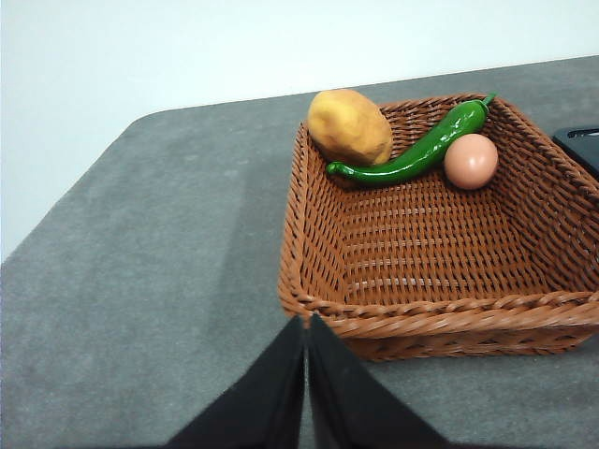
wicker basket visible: Yes.
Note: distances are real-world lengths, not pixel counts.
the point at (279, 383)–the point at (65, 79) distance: 76 centimeters.
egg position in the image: (472, 161)
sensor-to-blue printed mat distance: Blue printed mat not visible.
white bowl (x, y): Not in the image.
